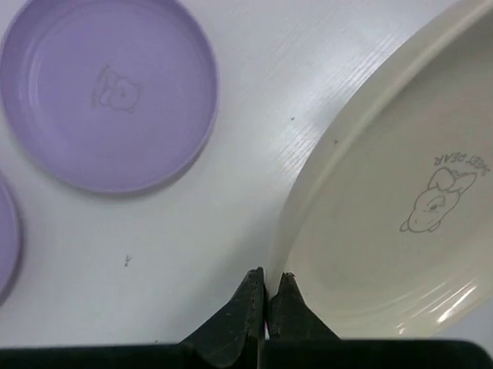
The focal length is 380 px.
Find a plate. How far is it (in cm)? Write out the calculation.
Pixel: (108, 82)
Edge pixels: (1, 96), (217, 96)
Span in pixels = 217 − 1 = 216 px
Physical span ≈ 20.6 cm
Depth = focal length × physical span ÷ span in pixels = 380 × 20.6 ÷ 216 = 36.2 cm
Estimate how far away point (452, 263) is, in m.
0.218
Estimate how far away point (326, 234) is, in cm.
15.5
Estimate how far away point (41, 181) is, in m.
0.374
